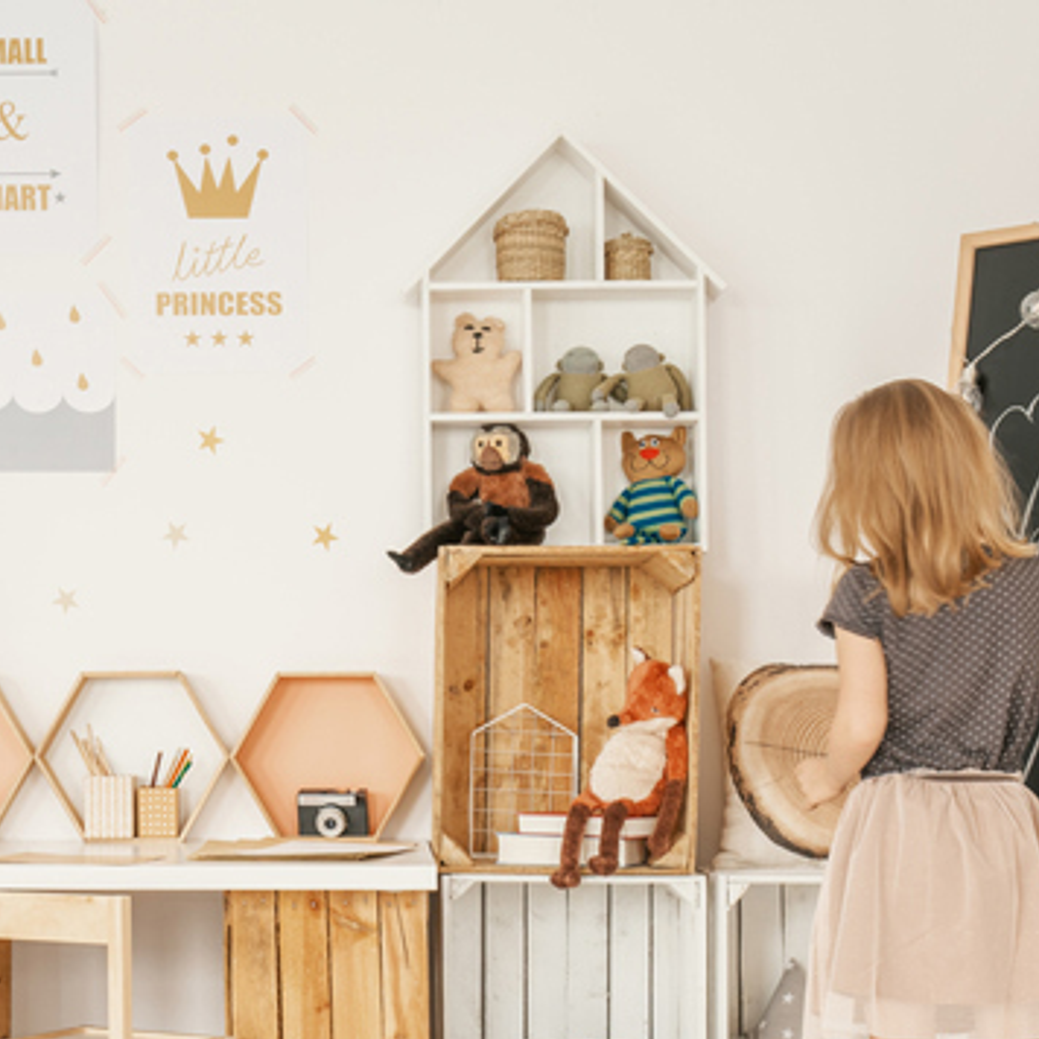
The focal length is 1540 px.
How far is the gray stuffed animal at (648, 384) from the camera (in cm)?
293.6
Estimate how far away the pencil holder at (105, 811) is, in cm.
296.9
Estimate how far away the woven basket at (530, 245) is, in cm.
291.6
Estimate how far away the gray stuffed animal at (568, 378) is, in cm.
294.3
